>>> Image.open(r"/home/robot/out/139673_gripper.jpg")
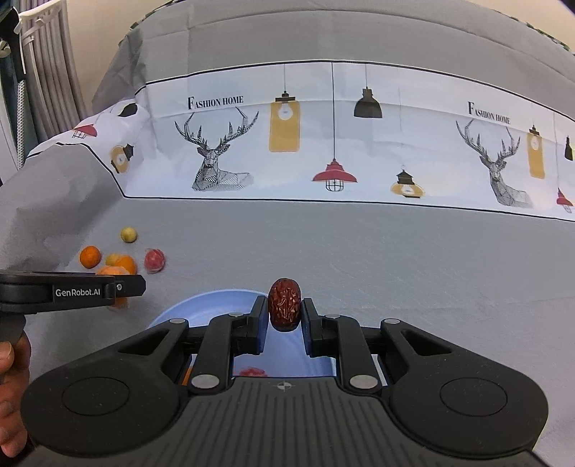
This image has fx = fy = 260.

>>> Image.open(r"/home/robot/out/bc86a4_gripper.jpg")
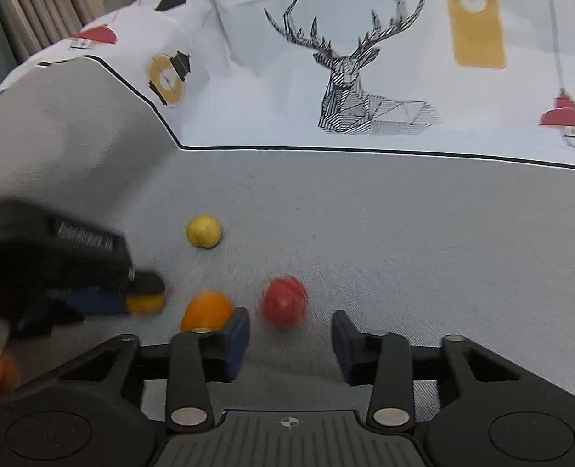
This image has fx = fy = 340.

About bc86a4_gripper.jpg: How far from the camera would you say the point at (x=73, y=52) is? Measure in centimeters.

28.1

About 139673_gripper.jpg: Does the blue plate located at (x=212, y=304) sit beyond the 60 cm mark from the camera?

no

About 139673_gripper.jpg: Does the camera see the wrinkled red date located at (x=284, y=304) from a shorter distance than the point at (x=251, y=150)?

yes

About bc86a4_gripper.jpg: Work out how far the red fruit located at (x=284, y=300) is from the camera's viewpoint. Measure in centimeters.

19.5

